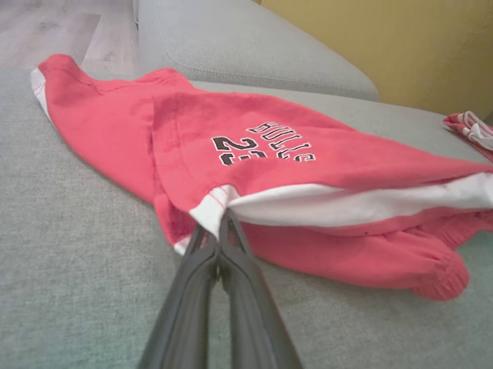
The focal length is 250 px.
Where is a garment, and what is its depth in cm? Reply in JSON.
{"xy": [248, 169], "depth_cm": 14.2}
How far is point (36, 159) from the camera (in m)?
0.156
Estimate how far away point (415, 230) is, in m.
0.142
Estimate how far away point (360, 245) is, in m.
0.131
